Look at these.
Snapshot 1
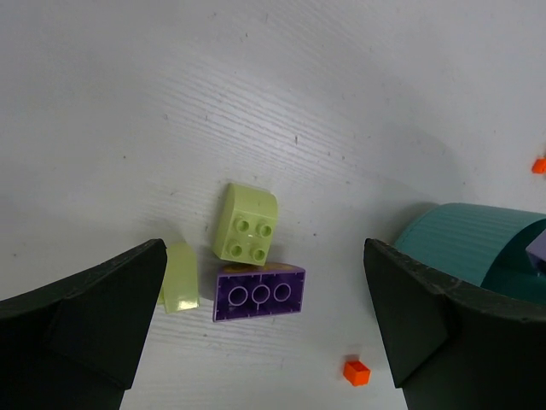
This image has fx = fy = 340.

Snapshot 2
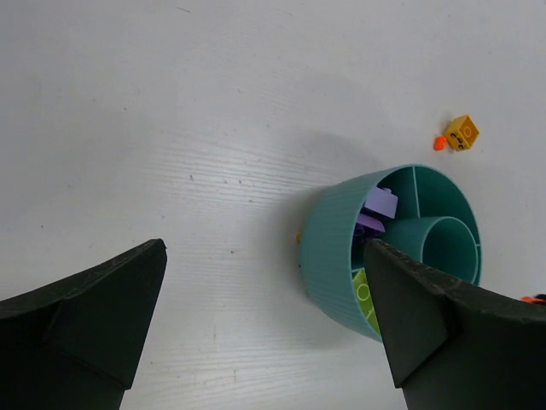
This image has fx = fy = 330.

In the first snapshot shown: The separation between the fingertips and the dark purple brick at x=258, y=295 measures 8.6 cm.
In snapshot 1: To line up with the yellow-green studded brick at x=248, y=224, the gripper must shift left.
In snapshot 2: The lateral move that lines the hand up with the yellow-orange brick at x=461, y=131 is 23.9 cm to the right.
